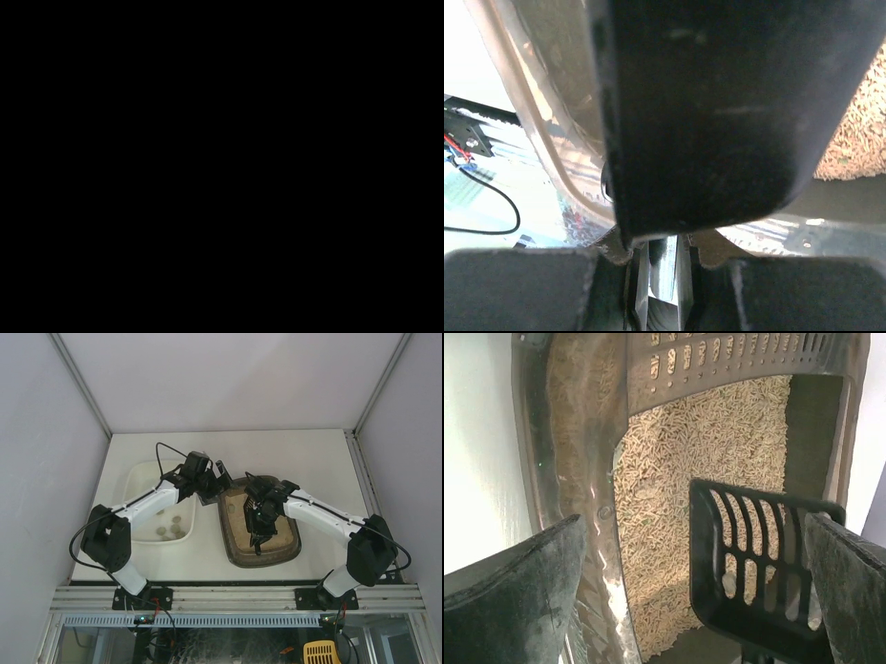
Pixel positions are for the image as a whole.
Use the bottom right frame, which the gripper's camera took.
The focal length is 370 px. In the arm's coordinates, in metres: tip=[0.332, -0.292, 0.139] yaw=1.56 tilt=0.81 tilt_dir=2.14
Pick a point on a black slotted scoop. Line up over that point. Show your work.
Black slotted scoop: at (759, 553)
Spot straight below the gripper: (566, 440)
Offset right in the picture ≈ 0.071 m
Offset up in the picture ≈ -0.066 m
Picture right, in the arm's axes = (cos(yaw), sin(yaw)) = (cos(1.56), sin(1.56)) = (0.011, 1.000)
Picture up, in the arm's axes = (-sin(yaw), cos(yaw)) = (-1.000, 0.011)
Move = offset right × picture right + offset up × picture up = 0.071 × (0.011, 1.000) + (-0.066) × (-1.000, 0.011) = (0.067, 0.070) m
Goal = tip + move = (0.332, -0.292) + (0.067, 0.070) = (0.399, -0.222) m
Length of the move = √(0.067² + 0.070²) = 0.097 m
Lined up before the move (within 0.02 m)? 0.097 ≥ 0.02, so no
